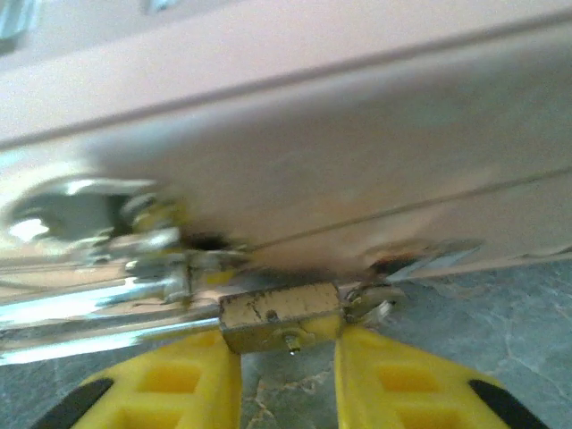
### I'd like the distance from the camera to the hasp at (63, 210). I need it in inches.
2.0 inches

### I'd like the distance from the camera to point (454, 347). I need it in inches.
3.7 inches

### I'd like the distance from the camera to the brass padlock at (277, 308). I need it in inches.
3.3 inches

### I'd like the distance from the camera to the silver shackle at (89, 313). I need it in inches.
3.5 inches

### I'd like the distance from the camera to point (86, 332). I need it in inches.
3.8 inches

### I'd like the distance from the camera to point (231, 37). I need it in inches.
1.7 inches

